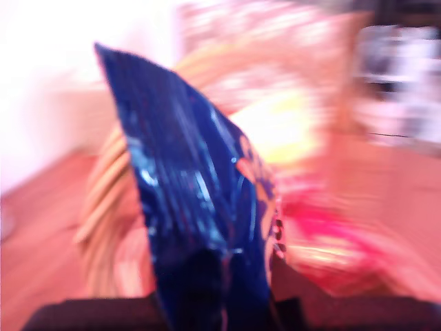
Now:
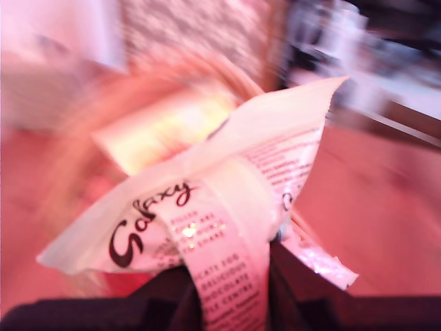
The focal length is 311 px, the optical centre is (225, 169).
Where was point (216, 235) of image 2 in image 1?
moved
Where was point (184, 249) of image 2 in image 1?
moved
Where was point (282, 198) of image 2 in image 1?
moved
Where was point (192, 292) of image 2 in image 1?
on the gripper
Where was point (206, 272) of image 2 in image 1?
moved
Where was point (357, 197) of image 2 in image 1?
out of view
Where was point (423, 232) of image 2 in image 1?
out of view
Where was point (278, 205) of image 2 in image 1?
moved
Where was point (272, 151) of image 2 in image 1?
out of view
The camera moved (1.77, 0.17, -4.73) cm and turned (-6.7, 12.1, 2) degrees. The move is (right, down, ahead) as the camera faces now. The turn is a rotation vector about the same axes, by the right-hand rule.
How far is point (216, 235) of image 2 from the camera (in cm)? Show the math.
Match in image 1: it moved, so can't triangulate
Depth ≈ 9.0 cm
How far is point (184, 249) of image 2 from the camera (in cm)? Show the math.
Match in image 1: it moved, so can't triangulate
Depth ≈ 8.7 cm
